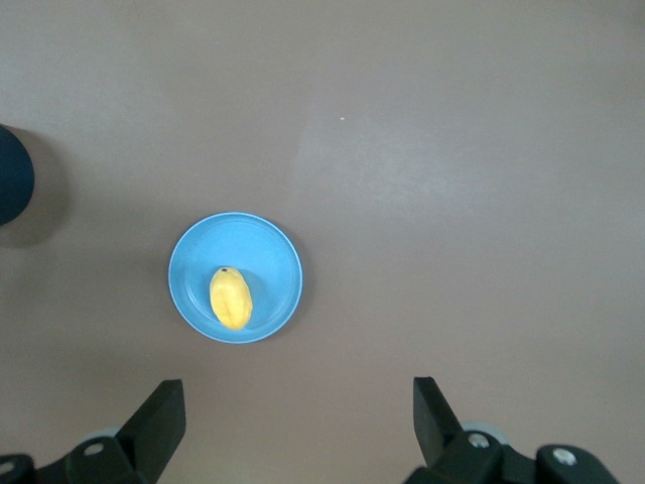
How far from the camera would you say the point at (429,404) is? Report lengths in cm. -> 12.5 cm
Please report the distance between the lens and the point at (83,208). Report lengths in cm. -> 58.1 cm
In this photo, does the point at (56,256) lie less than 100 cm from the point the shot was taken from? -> yes
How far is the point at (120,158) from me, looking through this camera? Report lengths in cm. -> 57.2 cm
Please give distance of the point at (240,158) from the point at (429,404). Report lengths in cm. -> 50.8 cm
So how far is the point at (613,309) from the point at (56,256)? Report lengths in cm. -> 86.8 cm
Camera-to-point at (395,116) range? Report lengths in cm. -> 57.0 cm
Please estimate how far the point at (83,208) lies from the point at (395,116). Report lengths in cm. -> 48.5 cm
